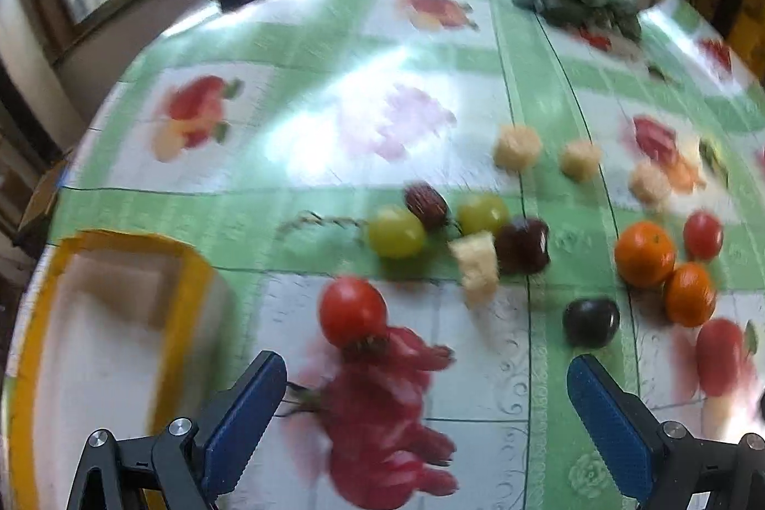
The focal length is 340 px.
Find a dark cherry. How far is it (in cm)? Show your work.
Pixel: (520, 242)
Edge pixels: (521, 216), (523, 273)
Span in pixels = sqrt((523 - 521)^2 + (273 - 216)^2) = 57 px
True span: about 2.8 cm
Distance = focal length * true span / span in pixels = 340 * 2.8 / 57 = 16.7 cm
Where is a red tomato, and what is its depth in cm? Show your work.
Pixel: (352, 312)
Edge pixels: (318, 319), (383, 299)
Span in pixels = sqrt((383 - 318)^2 + (319 - 299)^2) = 68 px
True span: about 3.0 cm
Distance = focal length * true span / span in pixels = 340 * 3.0 / 68 = 15.0 cm
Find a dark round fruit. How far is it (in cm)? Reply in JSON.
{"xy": [591, 322], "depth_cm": 14.2}
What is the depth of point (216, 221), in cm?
19.5
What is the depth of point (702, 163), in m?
0.219
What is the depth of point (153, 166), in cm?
20.6
